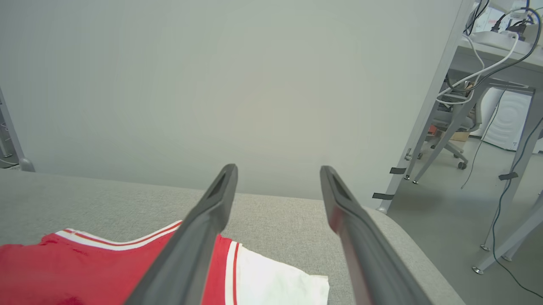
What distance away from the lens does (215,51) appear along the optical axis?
0.495 m

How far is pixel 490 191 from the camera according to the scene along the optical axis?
1580mm

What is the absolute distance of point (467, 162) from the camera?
2.047 m

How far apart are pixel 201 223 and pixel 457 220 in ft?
5.561

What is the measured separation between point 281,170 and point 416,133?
38.6 cm

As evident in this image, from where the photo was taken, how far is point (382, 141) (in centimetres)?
57.3

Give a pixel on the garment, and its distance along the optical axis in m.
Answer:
(84, 271), 0.218 m

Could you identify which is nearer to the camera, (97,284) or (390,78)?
(97,284)

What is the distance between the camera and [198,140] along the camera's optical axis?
591 millimetres

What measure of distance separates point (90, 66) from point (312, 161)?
641 mm

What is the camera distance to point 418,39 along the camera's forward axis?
0.461 m

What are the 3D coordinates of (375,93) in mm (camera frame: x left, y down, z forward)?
(-263, -146, 519)

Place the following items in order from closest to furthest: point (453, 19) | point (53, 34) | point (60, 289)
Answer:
point (60, 289)
point (453, 19)
point (53, 34)

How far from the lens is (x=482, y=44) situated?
0.568 metres

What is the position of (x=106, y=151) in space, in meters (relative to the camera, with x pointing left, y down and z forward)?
(0.495, -0.001, 0.617)

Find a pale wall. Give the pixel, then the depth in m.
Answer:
(212,84), 0.527 m

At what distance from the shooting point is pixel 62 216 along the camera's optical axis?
0.976 ft

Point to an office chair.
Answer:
(467,123)

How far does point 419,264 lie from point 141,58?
72.2 centimetres
